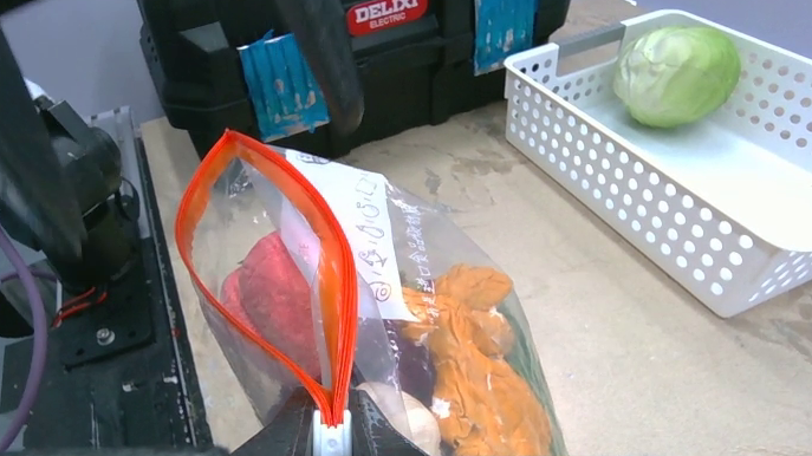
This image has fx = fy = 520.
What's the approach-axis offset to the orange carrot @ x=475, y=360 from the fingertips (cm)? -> 5.1 centimeters.
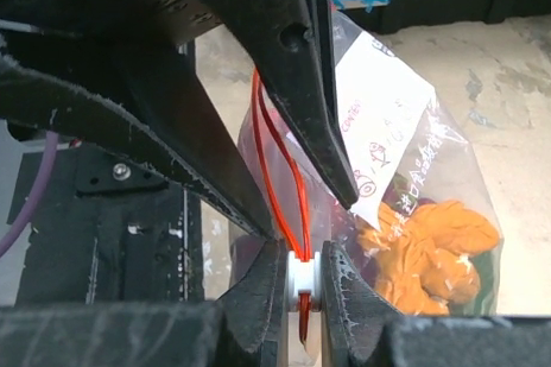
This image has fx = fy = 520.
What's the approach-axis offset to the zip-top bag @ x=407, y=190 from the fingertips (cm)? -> 6.8 centimeters.
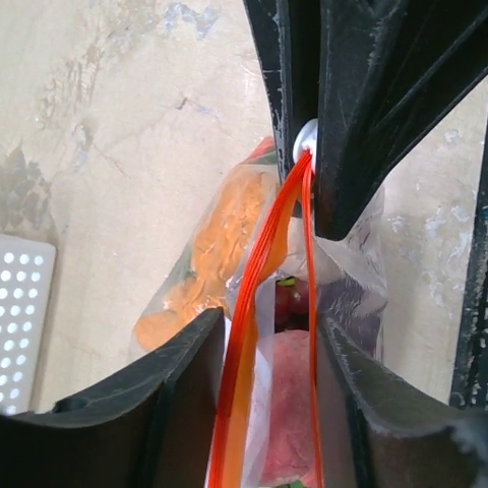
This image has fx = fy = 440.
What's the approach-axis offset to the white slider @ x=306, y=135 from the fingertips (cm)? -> 2.7 centimeters.
